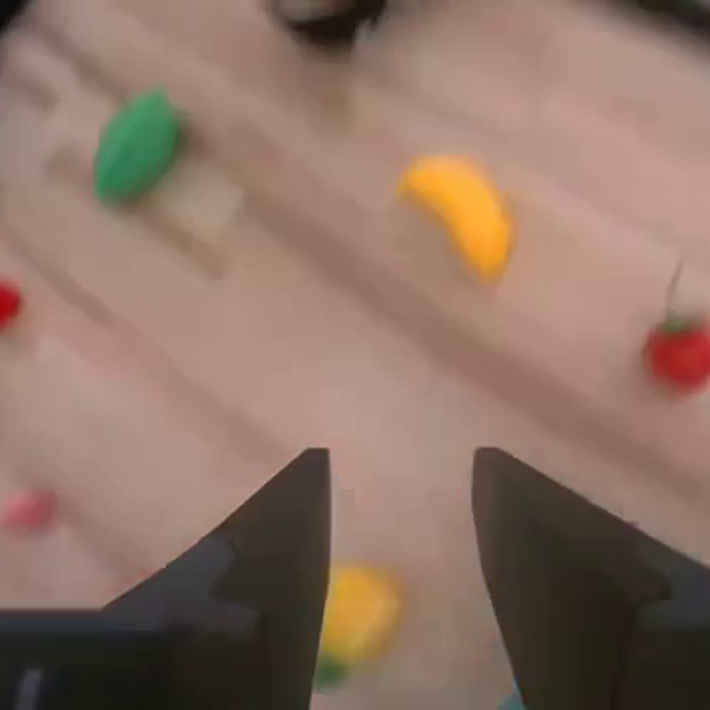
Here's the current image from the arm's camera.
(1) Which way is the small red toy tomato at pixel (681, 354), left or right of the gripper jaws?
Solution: Right.
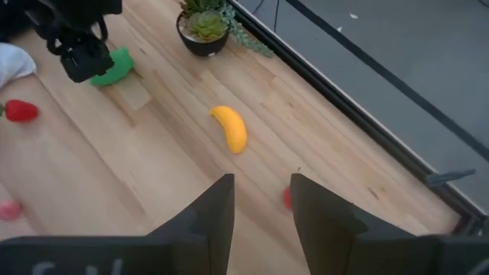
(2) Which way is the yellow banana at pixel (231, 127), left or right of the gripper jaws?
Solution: Left.
